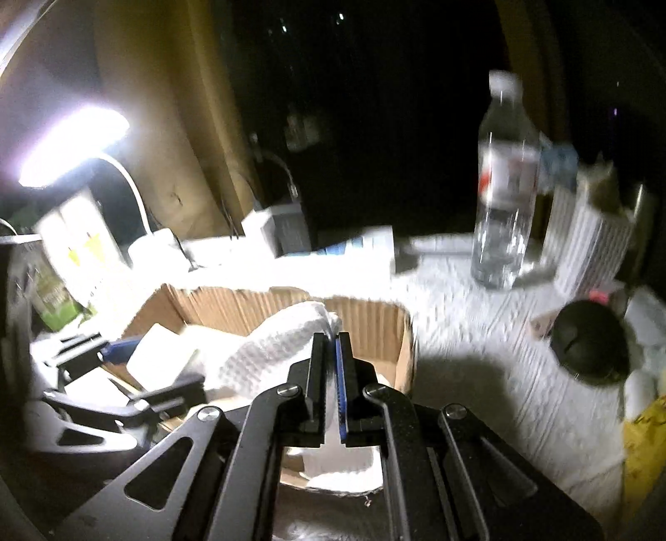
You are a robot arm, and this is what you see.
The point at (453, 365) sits 192 millimeters from the camera.
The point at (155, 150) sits 381 millimeters from the camera.
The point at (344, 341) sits 115 millimeters from the camera.
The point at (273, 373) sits 127 millimeters from the camera.
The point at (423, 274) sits 290 millimeters from the camera.
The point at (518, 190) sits 171 millimeters from the camera.
